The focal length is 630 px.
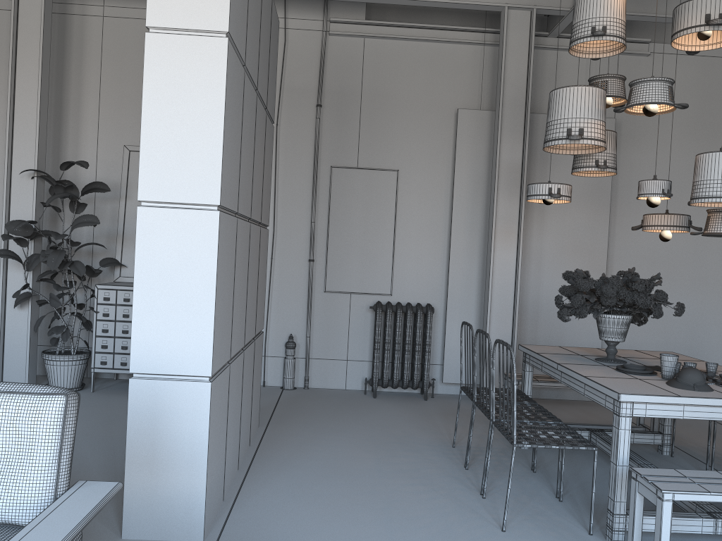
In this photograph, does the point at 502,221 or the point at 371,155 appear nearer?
the point at 502,221

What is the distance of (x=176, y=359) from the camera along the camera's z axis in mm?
2979

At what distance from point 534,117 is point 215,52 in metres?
4.34

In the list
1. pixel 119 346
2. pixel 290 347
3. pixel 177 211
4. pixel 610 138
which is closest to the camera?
pixel 177 211

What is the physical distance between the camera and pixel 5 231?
581 cm

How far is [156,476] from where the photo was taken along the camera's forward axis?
118 inches

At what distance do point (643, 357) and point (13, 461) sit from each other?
4057mm

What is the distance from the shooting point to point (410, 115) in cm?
661

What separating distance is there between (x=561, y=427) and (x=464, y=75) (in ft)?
13.7

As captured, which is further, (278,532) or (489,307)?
(489,307)

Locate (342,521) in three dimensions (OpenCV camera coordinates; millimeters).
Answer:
(-99, 1335, 3320)

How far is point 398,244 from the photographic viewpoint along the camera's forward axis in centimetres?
663

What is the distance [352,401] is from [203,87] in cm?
388

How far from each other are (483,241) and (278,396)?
8.55 feet

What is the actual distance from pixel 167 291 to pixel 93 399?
3.25 metres

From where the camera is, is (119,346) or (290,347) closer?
(119,346)

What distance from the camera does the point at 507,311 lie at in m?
6.05

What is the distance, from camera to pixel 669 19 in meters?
6.02

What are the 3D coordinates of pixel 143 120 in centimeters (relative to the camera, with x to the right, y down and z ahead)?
(-103, -71, 295)

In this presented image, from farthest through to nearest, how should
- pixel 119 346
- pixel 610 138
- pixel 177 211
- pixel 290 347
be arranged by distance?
pixel 290 347, pixel 119 346, pixel 610 138, pixel 177 211

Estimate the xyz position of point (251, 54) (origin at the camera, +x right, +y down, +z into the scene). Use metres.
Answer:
(-0.64, -1.27, 3.66)

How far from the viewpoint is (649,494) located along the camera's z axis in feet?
9.26

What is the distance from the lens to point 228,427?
3564 mm
